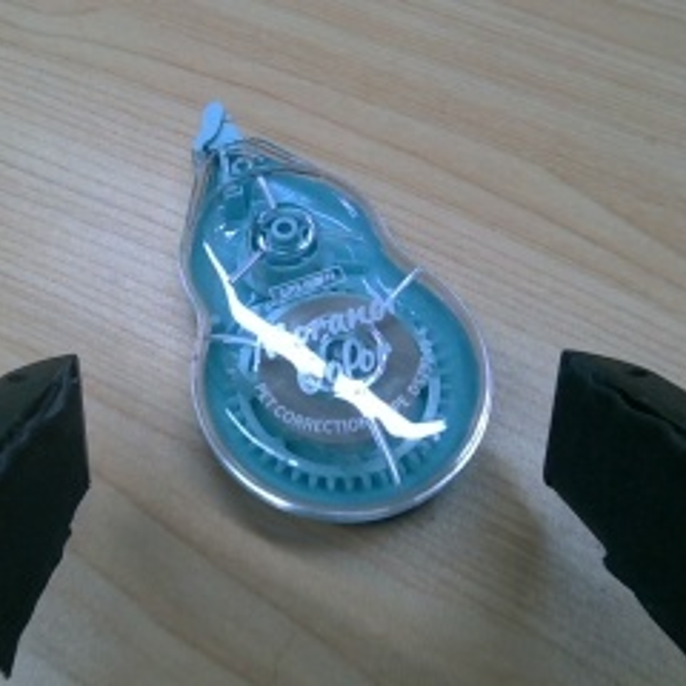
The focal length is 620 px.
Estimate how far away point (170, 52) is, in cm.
16.4
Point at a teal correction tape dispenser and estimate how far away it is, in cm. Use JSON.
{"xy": [341, 367], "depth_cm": 10.7}
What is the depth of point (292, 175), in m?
0.130
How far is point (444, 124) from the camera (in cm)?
14.9
